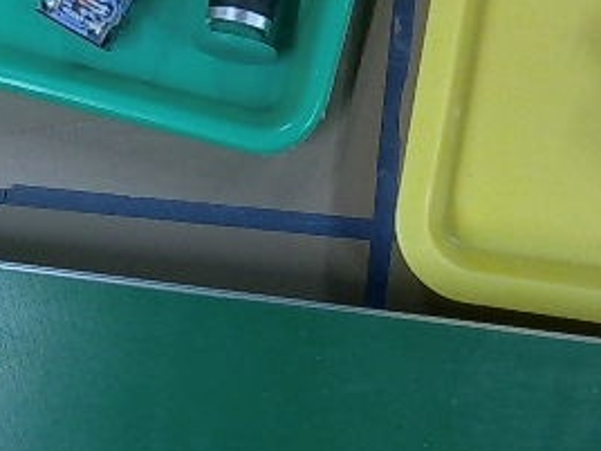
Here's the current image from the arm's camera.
Say the depth of the spot at pixel 319,391. A rough figure will do. Answer in a sentence.
The distance between the lens and the spot at pixel 319,391 is 42 cm.
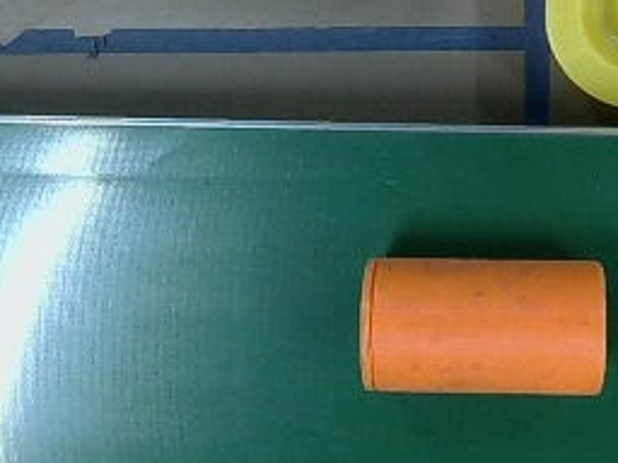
Say the depth of the spot at pixel 44,382. A rough figure will do. Answer in a sentence.
The distance between the lens and the spot at pixel 44,382 is 43 cm.
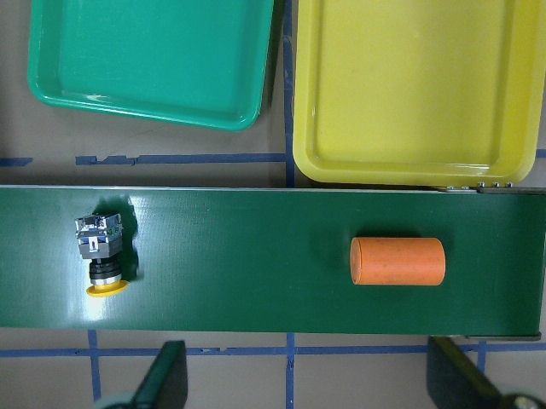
Say the depth of the spot at pixel 135,354. A rough figure will do. Answer in a sentence.
The distance between the lens and the spot at pixel 135,354 is 49 cm.
